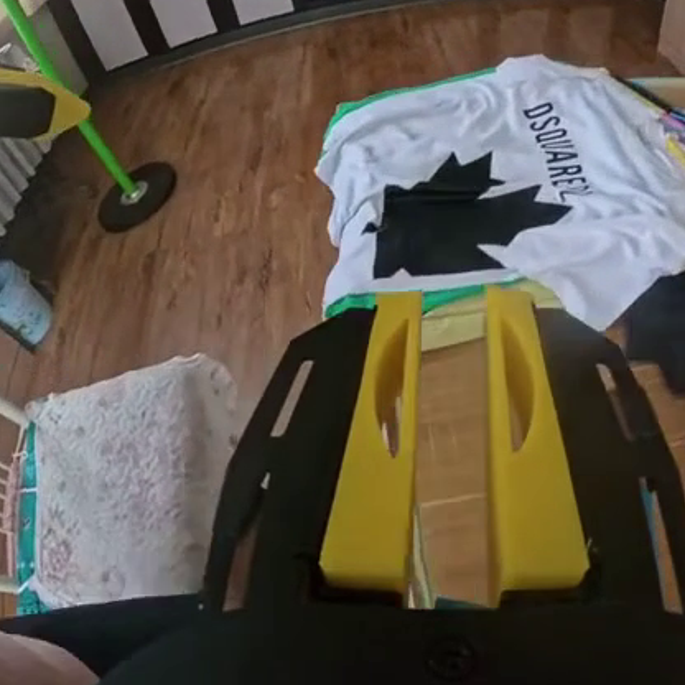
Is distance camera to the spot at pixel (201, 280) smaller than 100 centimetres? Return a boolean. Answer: false
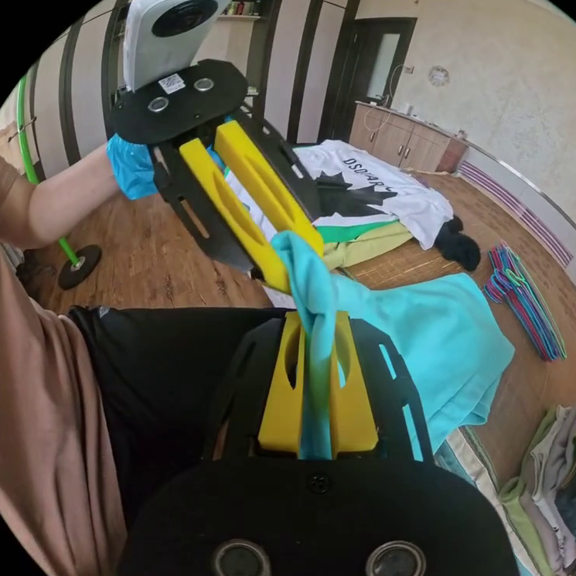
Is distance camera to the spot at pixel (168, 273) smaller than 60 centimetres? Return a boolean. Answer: false
